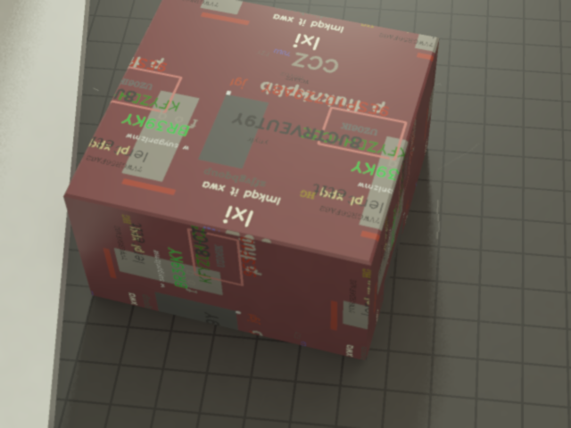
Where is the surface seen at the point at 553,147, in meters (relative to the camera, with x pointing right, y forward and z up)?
(0.098, 0.435, 0.024)

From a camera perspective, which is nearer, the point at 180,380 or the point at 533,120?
the point at 180,380

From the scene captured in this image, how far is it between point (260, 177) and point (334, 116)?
0.108 ft

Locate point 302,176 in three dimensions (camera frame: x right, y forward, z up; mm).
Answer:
(5, 359, 11)

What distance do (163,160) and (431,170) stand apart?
11.2cm

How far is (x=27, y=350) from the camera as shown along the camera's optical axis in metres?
0.38

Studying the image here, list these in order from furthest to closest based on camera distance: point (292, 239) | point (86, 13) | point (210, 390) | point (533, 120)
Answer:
point (86, 13) → point (533, 120) → point (210, 390) → point (292, 239)

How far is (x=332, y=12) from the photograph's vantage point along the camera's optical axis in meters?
0.48

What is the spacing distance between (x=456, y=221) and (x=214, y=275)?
0.10 m

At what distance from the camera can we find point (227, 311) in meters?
0.38

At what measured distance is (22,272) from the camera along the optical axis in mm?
399

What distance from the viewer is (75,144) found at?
1.436 feet

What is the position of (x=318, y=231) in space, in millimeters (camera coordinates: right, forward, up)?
(9, 347, -5)

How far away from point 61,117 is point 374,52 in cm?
12.4

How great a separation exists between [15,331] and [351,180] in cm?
12.0

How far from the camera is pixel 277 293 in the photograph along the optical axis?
0.37 meters

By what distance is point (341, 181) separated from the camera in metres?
0.36

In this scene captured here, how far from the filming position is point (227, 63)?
38.8 centimetres

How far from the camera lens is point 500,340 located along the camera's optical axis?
38.8 centimetres

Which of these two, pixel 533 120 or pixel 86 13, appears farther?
pixel 86 13

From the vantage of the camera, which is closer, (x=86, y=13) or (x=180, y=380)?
(x=180, y=380)

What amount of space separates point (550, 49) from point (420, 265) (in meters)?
0.12

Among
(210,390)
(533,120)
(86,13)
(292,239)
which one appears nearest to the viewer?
(292,239)
